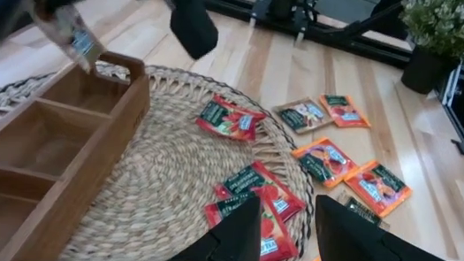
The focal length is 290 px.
Suppose the brown wooden tray at column 53, row 147 gets bumped rightward in the photo. Does that move it toward the centre?
Answer: yes
Mirror this picture across its vertical midline: is the brown wooden tray at column 53, row 147 now right or left of centre?
Answer: right
Would shifting the gripper to the left, as the camera sees it, shrink its sideways misalignment with the red tea sachet at column 228, row 120?
Answer: yes
